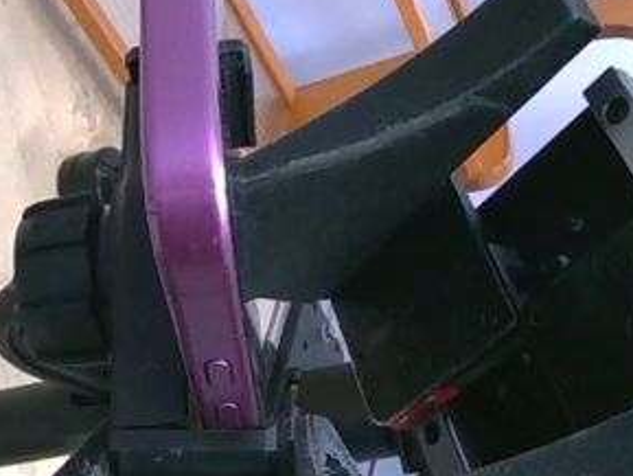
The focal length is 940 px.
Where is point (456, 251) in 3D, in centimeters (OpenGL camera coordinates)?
(3.0, -0.3, -20.5)

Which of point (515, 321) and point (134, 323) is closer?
point (134, 323)

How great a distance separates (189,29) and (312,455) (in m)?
0.059

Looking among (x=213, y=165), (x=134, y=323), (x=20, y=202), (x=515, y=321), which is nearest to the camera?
(x=213, y=165)

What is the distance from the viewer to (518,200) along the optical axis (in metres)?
0.219

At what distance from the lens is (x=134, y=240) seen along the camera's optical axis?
13.5 centimetres

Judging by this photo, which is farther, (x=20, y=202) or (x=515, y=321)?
(x=20, y=202)

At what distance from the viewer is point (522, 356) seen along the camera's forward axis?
19.7cm

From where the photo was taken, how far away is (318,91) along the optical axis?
70.5 centimetres

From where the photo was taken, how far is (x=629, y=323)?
0.185 meters

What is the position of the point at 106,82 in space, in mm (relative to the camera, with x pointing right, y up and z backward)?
(-111, 81, -494)

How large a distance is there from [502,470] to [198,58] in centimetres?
9.4

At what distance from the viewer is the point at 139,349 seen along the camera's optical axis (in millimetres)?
128

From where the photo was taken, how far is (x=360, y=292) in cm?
22.2

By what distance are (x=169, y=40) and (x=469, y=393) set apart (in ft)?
0.405

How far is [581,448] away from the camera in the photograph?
6.27 inches

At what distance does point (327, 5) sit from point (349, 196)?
22.13 inches

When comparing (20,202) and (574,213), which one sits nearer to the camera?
(574,213)

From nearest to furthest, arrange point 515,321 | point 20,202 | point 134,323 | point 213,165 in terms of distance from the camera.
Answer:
point 213,165 < point 134,323 < point 515,321 < point 20,202

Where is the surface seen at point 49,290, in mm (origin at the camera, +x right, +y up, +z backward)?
(-41, -8, -141)

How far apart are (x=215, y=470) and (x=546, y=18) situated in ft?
0.396

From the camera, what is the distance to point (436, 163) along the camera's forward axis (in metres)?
0.202
